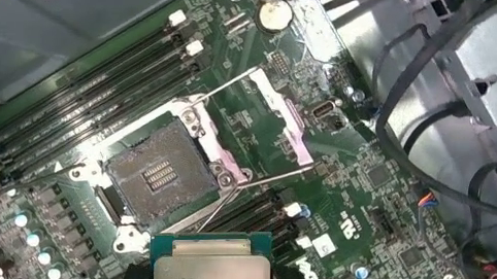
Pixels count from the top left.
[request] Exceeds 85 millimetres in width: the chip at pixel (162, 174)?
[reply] No
